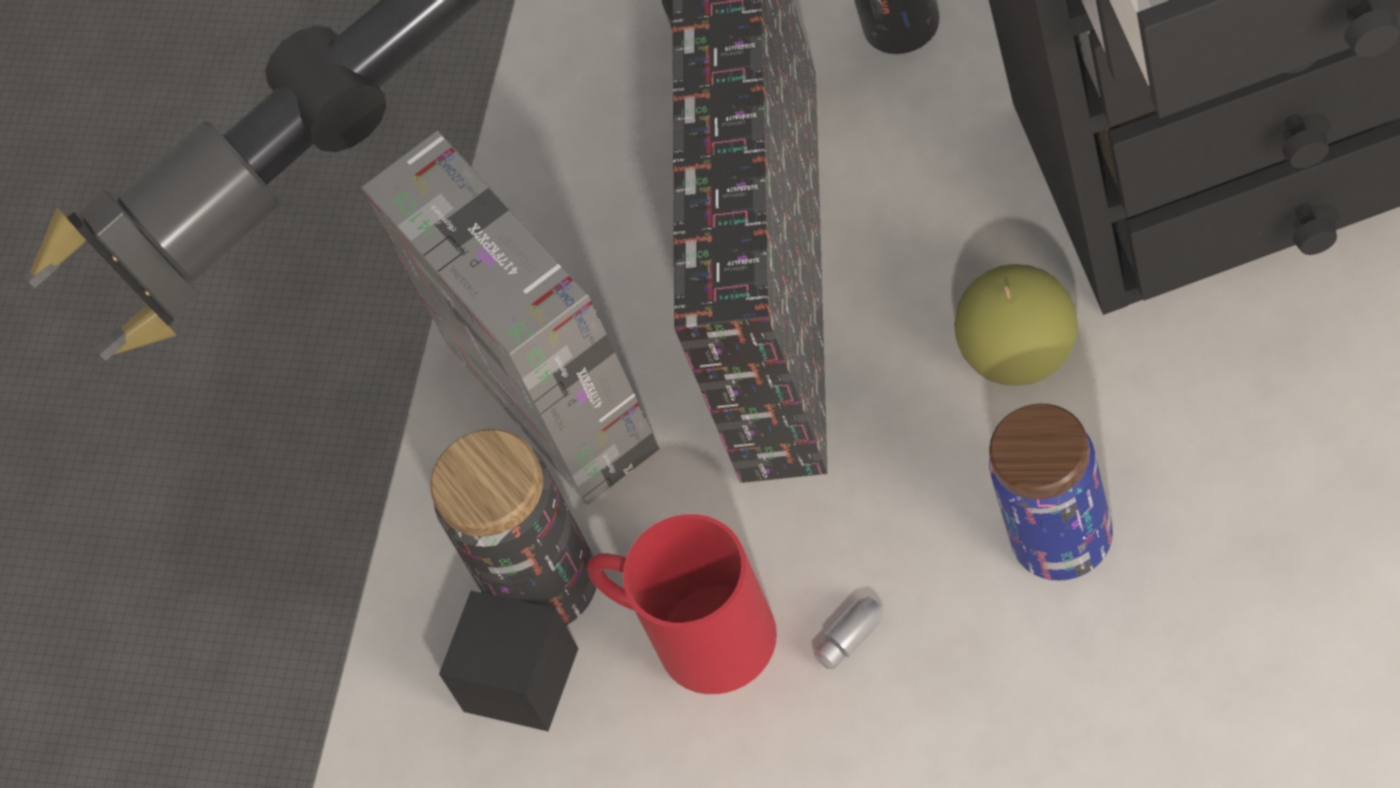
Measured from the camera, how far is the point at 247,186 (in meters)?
2.235

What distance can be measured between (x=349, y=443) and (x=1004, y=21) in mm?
1043

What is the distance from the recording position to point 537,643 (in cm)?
215.0

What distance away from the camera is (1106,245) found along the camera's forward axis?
217.8cm

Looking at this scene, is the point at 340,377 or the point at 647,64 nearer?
the point at 647,64

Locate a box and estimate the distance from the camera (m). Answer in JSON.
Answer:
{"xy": [750, 231], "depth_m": 2.092}

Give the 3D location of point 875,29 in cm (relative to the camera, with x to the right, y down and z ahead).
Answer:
(11.7, -24.4, 235.2)

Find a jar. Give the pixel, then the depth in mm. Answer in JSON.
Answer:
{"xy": [1050, 492], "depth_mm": 2061}

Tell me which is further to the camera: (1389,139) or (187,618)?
(187,618)

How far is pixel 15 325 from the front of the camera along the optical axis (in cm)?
319.0

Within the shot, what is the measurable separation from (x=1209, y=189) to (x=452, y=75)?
113.0cm

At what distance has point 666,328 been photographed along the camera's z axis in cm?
231.0

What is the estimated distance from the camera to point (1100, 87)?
2024mm

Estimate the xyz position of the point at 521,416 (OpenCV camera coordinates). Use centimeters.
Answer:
(-11.4, 1.4, 224.5)

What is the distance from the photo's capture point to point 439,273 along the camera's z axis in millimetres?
2126

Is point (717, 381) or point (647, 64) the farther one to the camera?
point (647, 64)

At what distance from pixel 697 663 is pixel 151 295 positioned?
43.5 cm

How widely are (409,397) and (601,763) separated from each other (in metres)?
0.945

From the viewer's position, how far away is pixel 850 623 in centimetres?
215.5
